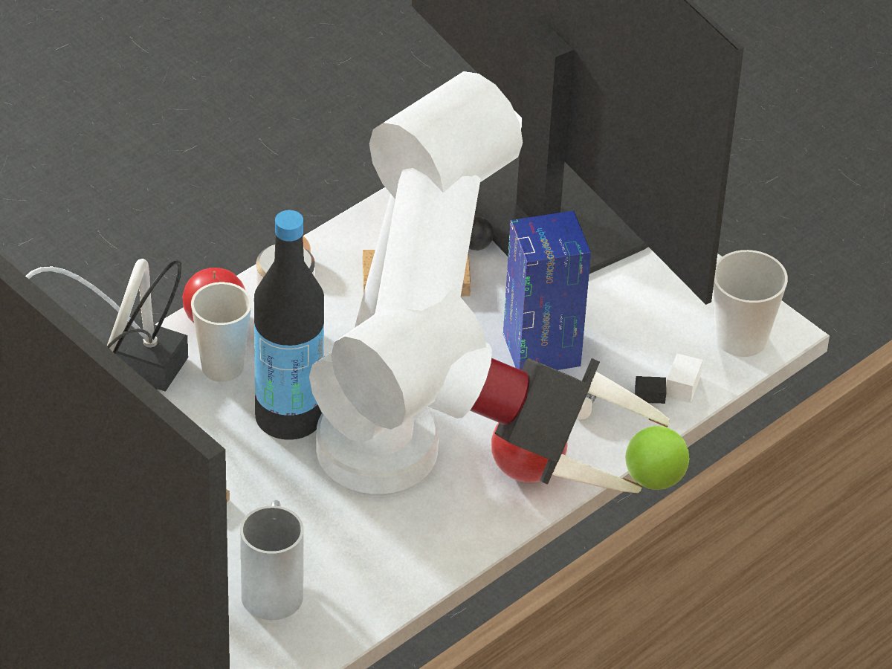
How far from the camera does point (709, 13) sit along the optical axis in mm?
5356

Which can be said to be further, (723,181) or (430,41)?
(430,41)

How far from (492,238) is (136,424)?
87.2 centimetres

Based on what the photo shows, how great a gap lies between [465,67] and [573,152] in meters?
1.394

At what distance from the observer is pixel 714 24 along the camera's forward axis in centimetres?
350.0

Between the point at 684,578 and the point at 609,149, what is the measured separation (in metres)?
0.715

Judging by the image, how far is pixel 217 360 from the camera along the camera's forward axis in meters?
3.749

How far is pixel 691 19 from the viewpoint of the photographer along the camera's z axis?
138.92 inches

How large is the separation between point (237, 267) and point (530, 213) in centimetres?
103.2

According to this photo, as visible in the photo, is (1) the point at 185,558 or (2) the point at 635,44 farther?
(2) the point at 635,44

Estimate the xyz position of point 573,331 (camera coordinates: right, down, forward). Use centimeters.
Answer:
(14.4, -0.3, 376.9)

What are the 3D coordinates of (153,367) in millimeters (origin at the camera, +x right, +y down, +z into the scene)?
(-327, 37, 3741)

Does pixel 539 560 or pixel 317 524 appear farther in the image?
pixel 539 560

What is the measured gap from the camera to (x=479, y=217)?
12.884ft

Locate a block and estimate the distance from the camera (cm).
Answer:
(651, 389), 376.5 cm

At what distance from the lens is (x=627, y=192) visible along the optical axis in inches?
149.40

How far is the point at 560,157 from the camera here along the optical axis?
12.743ft

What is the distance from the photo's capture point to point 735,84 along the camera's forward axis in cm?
350.8
